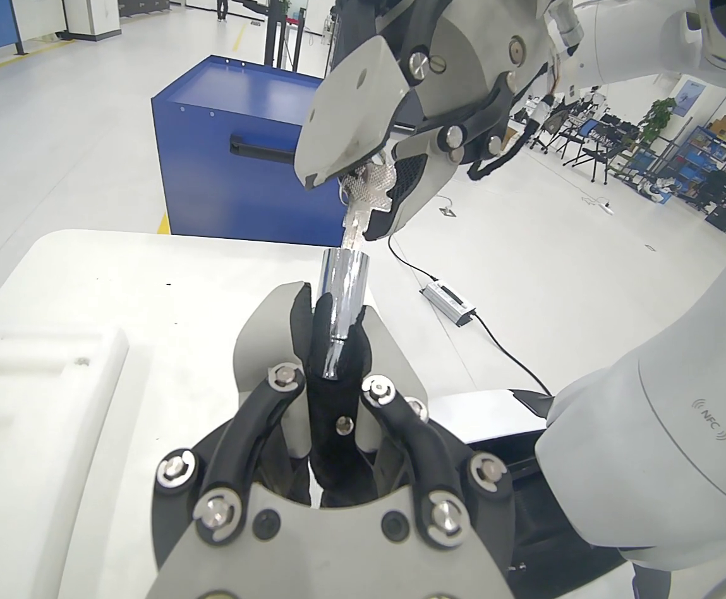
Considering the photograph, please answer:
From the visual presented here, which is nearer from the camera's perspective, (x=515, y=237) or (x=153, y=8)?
(x=515, y=237)

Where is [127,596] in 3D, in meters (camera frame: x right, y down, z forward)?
(-0.197, 0.252, 0.205)

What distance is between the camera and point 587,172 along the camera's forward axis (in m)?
5.468

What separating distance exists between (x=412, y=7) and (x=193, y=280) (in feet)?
1.635

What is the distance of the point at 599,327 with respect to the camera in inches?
80.30

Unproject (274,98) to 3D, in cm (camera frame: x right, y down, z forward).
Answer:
(-21.5, -49.2, 72.8)

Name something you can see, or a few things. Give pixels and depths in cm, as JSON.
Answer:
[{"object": "white foam tray", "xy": [29, 377], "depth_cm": 27.3}, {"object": "chrome cylinder", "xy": [342, 304], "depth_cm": 11.2}, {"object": "blue cabinet", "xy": [243, 155], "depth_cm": 54.7}, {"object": "key blade", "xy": [354, 230], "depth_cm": 12.0}, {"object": "small box", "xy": [452, 302], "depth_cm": 161.1}]

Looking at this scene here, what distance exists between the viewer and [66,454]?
23.3 centimetres

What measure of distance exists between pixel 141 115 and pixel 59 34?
3829 mm

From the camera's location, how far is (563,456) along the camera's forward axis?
392 millimetres

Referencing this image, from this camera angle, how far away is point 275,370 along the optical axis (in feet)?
0.277

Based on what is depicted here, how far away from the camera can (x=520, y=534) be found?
632 millimetres

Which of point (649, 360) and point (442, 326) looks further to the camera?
point (442, 326)

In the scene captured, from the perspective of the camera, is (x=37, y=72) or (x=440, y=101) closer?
(x=440, y=101)

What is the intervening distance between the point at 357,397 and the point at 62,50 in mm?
6237

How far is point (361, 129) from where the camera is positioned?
0.094m

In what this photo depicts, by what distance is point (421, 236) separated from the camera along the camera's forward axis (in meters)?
2.240

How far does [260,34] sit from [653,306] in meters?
7.421
